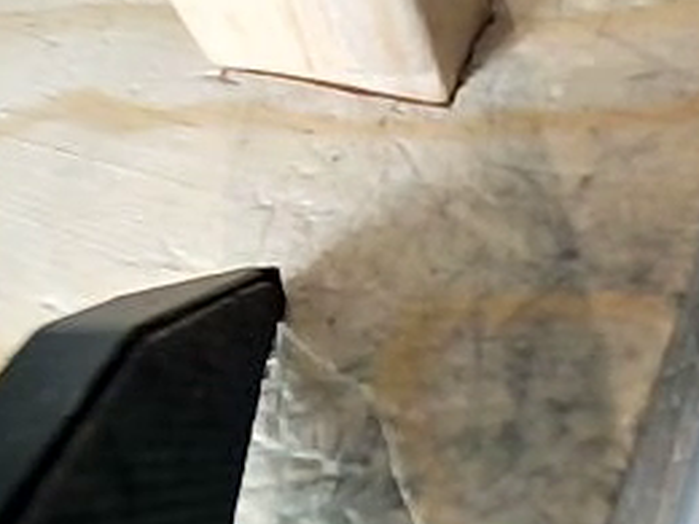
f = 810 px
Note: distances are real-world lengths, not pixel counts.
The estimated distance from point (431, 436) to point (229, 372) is 2 cm.
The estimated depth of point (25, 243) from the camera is 13 cm.
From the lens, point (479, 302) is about 9 cm away.
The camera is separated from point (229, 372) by 9 cm.
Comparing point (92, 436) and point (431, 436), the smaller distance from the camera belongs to point (92, 436).
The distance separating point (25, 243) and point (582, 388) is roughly 9 cm.
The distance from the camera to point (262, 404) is 10 cm.
